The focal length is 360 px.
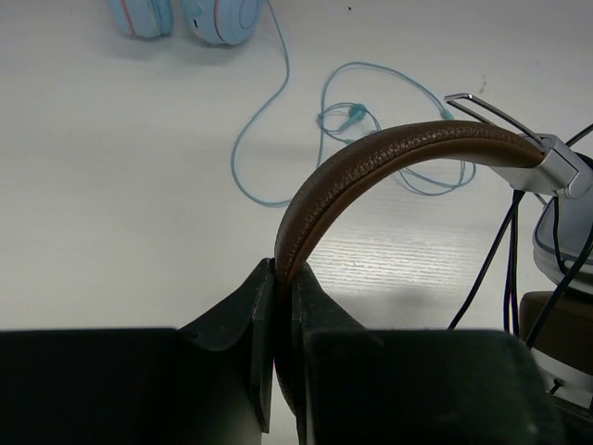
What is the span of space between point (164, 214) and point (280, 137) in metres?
0.13

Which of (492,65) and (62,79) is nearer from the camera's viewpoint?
(62,79)

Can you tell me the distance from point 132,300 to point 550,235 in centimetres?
28.7

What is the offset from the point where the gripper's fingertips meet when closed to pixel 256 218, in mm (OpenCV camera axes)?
(-32, -24, 171)

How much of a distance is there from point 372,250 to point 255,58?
233 mm

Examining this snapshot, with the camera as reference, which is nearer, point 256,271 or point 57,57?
point 256,271

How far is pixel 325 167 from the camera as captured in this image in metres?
0.13

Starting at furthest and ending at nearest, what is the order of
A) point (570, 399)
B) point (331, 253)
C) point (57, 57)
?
1. point (57, 57)
2. point (331, 253)
3. point (570, 399)

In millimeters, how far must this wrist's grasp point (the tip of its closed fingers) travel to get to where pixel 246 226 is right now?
173

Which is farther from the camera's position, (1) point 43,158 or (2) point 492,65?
(2) point 492,65

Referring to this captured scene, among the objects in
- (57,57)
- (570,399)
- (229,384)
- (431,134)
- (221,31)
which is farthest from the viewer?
(57,57)

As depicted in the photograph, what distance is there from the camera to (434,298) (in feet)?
1.01

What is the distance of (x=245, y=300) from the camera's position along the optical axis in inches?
3.87

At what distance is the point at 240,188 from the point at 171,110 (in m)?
0.11

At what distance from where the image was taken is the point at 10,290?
287 mm

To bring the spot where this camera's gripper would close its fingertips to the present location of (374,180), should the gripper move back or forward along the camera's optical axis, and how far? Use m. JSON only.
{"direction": "back", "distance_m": 0.027}

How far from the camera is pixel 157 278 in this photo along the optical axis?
29.8 cm

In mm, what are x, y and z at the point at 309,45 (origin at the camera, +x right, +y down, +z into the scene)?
(12, -195, 388)

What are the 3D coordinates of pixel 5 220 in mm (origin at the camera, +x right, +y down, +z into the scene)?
(-250, -6, 305)

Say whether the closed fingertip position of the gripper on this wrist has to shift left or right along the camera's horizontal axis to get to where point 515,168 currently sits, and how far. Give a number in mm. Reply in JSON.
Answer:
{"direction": "right", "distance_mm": 91}

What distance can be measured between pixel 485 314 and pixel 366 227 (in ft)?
0.41

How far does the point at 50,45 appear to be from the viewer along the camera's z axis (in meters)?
0.37

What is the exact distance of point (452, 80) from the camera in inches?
15.18

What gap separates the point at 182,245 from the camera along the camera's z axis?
30.8 centimetres

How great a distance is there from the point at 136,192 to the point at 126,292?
0.09 metres

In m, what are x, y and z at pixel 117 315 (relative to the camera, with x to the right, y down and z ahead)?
(-0.145, 0.070, 0.286)

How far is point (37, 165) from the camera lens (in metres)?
0.32
